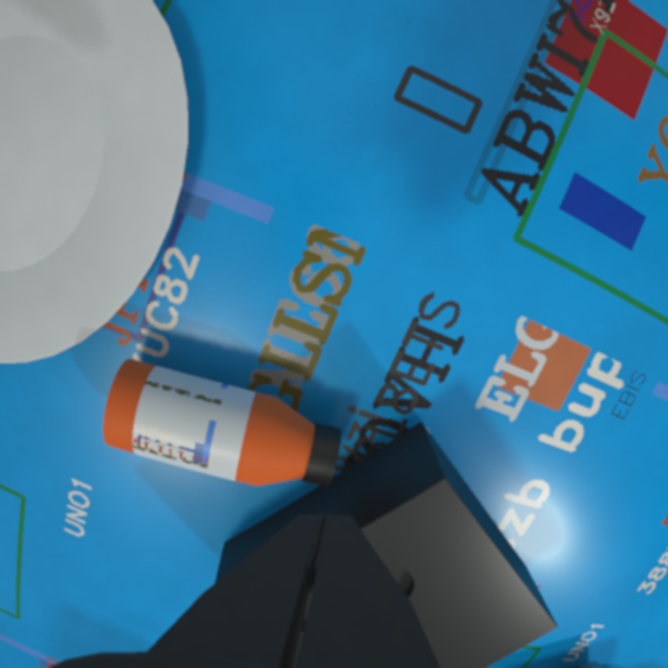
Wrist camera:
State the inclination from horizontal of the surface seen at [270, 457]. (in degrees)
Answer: 24
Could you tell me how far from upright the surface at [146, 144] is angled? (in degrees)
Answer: 77
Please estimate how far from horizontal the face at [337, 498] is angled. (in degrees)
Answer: 90
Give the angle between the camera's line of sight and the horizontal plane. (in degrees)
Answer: 74
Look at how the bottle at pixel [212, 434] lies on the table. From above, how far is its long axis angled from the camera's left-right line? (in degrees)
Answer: 15
